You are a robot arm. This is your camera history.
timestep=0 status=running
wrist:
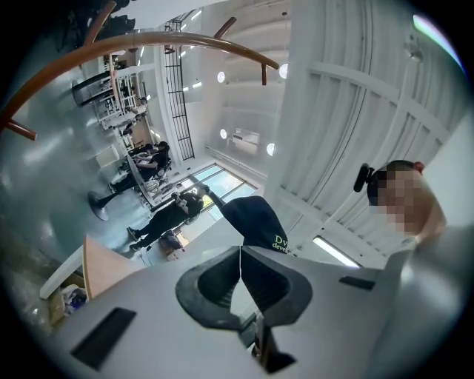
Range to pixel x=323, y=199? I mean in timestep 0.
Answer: 1.62 m
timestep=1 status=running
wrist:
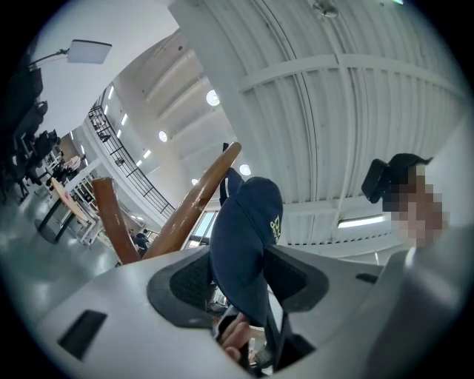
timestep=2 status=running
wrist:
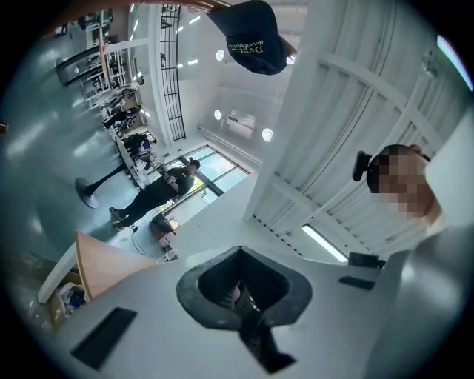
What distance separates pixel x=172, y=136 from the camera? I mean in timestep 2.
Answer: 5.29 m
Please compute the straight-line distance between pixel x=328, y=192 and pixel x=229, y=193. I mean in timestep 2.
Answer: 3.21 m
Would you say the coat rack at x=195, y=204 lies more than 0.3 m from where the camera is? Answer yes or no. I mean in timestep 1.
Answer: no
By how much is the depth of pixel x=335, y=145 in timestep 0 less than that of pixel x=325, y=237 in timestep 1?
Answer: 1.36 m
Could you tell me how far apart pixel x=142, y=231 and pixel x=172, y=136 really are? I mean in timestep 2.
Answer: 5.08 m
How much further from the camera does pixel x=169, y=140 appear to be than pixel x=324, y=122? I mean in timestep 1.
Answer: 4.50 m
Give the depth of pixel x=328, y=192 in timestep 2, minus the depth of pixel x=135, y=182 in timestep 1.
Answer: -2.70 m
